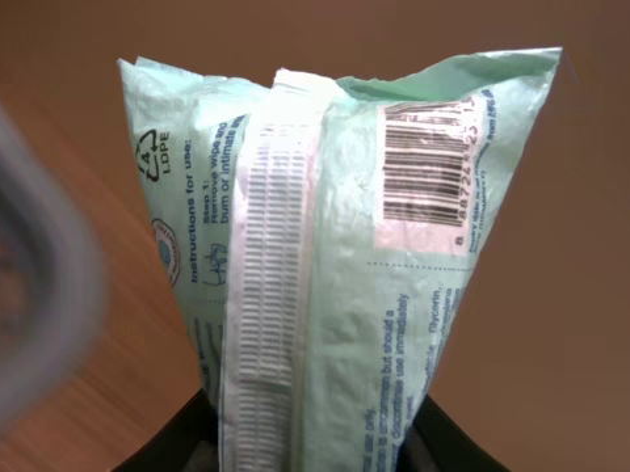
[request] How far is the spot at (x=512, y=338) from me, looking through this camera? Roughly is fine.
[reply] 24 inches
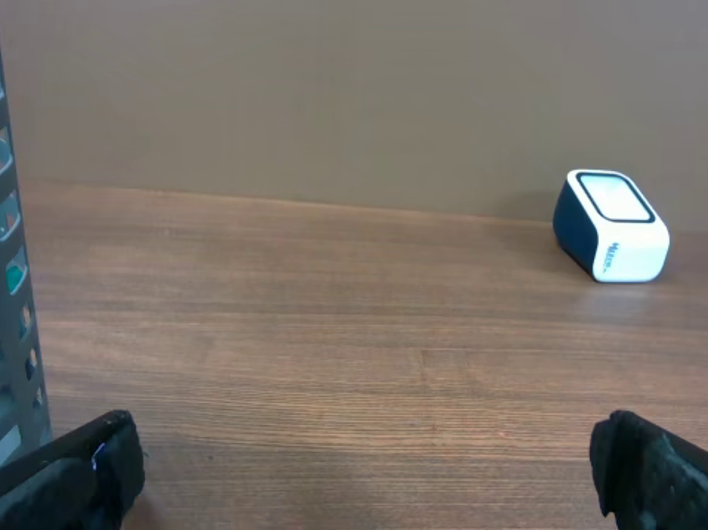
[request] How far is the spot at (x=147, y=355) from me, looking through this camera? Roughly is fine.
[reply] 14 inches
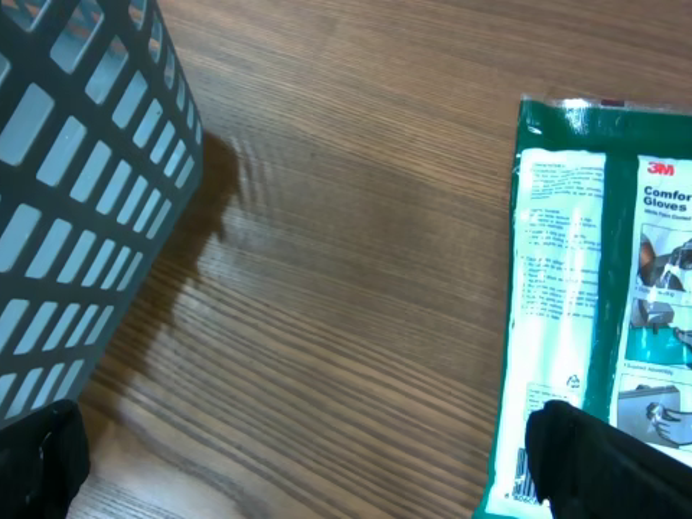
[request] How far is the spot at (x=686, y=208) from me, looking through this camera? Roughly is fine.
[reply] 12 inches
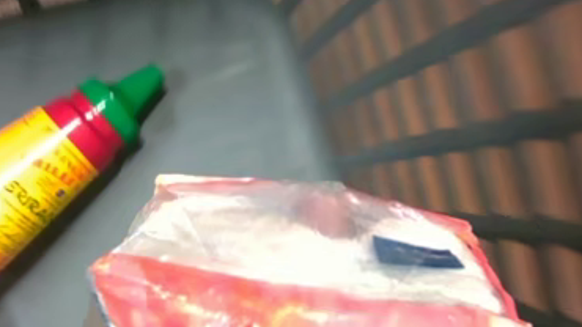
[request] How far is the spot at (x=244, y=146) from me, looking through this camera? Roughly is fine.
[reply] 13 inches
